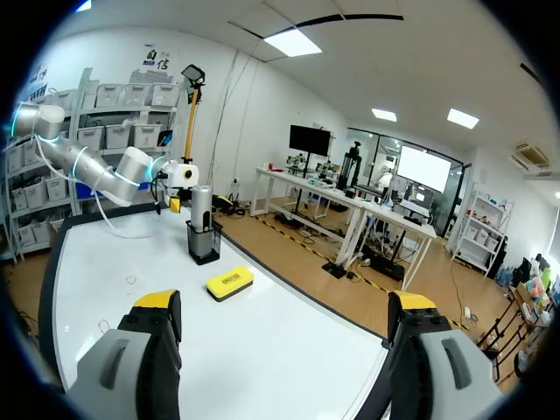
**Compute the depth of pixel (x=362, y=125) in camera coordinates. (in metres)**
4.96 metres.

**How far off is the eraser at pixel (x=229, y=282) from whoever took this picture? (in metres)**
0.37 metres.

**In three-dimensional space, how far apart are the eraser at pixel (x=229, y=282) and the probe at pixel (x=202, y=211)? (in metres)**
0.17 metres.

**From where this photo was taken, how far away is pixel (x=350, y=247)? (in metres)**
1.92 metres.

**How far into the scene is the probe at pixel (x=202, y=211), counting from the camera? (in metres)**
0.39 metres.

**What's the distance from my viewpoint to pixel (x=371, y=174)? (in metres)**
5.18 metres.

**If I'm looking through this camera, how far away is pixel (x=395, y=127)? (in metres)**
4.25 metres.

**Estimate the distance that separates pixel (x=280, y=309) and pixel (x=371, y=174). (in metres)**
5.71 metres.

